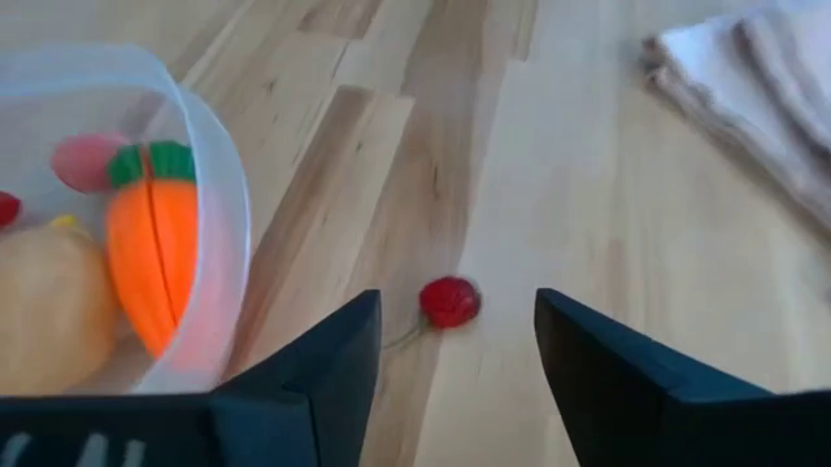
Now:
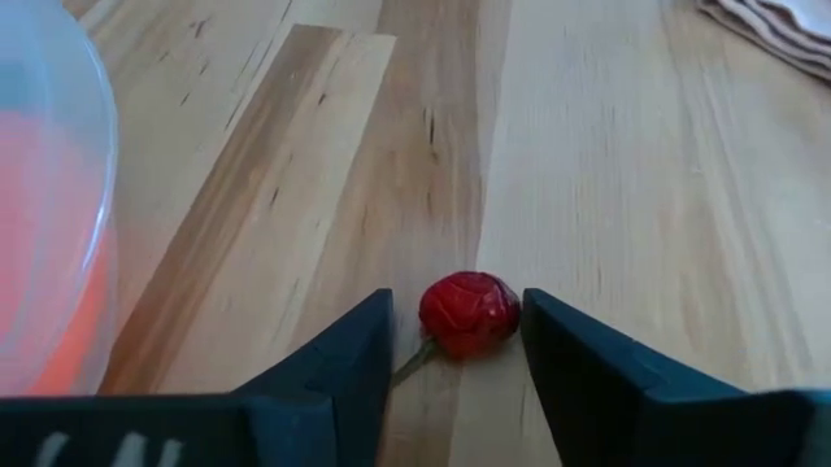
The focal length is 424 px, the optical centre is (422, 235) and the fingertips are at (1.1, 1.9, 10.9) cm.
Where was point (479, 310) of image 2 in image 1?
[457, 299]
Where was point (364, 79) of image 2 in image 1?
[389, 133]
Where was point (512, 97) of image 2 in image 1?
[496, 153]
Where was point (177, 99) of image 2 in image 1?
[257, 142]
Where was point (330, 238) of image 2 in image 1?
[362, 249]
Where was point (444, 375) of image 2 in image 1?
[432, 338]
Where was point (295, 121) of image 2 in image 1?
[340, 163]
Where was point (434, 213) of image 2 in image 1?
[433, 235]
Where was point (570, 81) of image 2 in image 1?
[541, 143]
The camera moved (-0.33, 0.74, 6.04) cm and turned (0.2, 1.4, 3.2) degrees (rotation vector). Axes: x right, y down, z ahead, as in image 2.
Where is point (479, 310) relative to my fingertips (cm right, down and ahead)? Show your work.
Match in image 1: (457, 299)
Lens distortion: small
Without the rotation = (457, 299) rotated by (-0.2, -1.4, -3.2) degrees = (450, 299)
Parallax in x = 450 − 479 = -29 px
Pixels from centre = 450 − 422 = 28 px
Depth = (focal length × move right − pixels from centre × move ahead) ÷ parallax = (424 × (-0.33) − 28 × 6.04) ÷ (-29) = (-139.92 − 169.12) ÷ (-29) = -309.04 ÷ (-29) = 10.7 cm
Right of the camera = (x − centre x) × depth ÷ focal length = (479 − 422) × 10.7 ÷ 424 = 1.4 cm
Down from the camera = (y − centre y) × depth ÷ focal length = (310 − 235) × 10.7 ÷ 424 = 1.9 cm
From the fingertips = (right, down, depth) − fingertips = (1.4, 1.9, 10.7) − (1.1, 1.9, 10.9) = (0.3, 0.0, -0.2) cm
Between the fingers? yes
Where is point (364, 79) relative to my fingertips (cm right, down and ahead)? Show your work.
Match in image 1: (389, 133)
Lens distortion: small
Without the rotation = (389, 133) rotated by (-0.2, -1.4, -3.2) degrees = (373, 137)
Parallax in y = 137 − 79 = 58 px
Pixels from centre = 137 − 235 = -98 px
Depth = (focal length × move down − pixels from centre × move ahead) ÷ parallax = (424 × 0.74 − (-98) × 6.04) ÷ 58 = (313.76 − (-591.92)) ÷ 58 = 905.68 ÷ 58 = 15.6 cm
Right of the camera = (x − centre x) × depth ÷ focal length = (364 − 422) × 15.6 ÷ 424 = -2.1 cm
Down from the camera = (y − centre y) × depth ÷ focal length = (79 − 235) × 15.6 ÷ 424 = -5.7 cm
From the fingertips = (right, down, depth) − fingertips = (-2.1, -5.7, 15.6) − (1.1, 1.9, 10.9) = (-3.2, -7.6, 4.7) cm
Between the fingers? no
